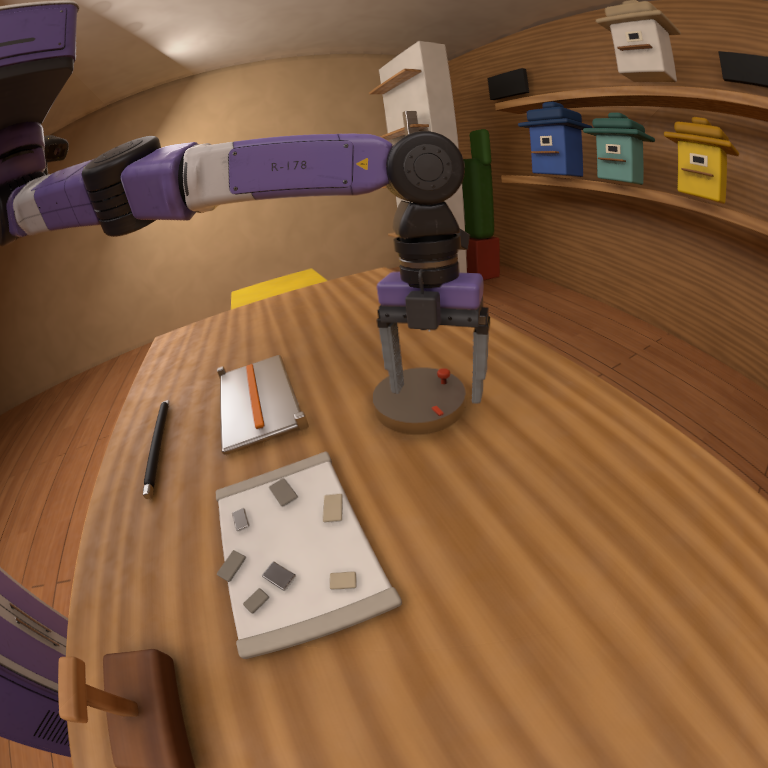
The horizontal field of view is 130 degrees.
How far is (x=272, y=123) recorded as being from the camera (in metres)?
2.74

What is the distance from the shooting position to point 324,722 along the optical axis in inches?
6.90

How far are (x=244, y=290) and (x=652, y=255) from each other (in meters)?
3.30

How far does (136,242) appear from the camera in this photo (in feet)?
9.00

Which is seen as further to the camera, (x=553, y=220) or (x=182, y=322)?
(x=182, y=322)

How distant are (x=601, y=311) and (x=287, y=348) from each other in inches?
111.44

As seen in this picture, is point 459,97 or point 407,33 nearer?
point 407,33

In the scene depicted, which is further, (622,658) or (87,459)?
(87,459)

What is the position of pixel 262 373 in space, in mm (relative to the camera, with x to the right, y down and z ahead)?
(-239, -21, 638)

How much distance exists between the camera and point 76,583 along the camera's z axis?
10.45 inches

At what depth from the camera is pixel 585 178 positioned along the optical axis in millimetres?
2275

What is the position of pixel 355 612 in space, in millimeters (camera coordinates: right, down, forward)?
(-26, 205, 256)

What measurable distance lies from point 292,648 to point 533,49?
162.49 inches

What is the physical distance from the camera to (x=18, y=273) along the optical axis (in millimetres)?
2098

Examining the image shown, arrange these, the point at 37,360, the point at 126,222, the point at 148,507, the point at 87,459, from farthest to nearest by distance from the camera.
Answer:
the point at 37,360
the point at 87,459
the point at 148,507
the point at 126,222

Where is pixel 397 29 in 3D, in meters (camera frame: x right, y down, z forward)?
(0.134, -3.511, 2.037)

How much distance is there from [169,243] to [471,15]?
12.575 ft

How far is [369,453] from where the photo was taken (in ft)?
1.46

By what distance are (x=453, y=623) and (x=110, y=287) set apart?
13.876 feet

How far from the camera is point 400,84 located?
2.14m

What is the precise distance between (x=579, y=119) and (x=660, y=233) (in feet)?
3.53

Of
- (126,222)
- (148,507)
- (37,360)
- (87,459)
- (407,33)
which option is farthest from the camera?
(37,360)

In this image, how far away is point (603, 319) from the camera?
2388 mm
